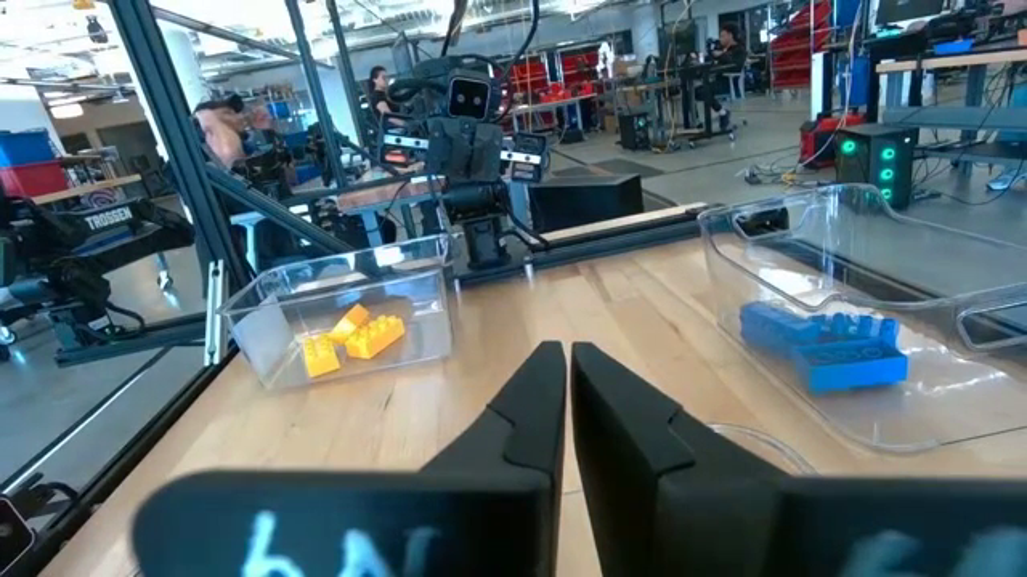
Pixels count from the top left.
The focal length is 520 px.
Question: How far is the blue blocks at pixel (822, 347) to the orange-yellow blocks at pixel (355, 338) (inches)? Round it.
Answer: 17

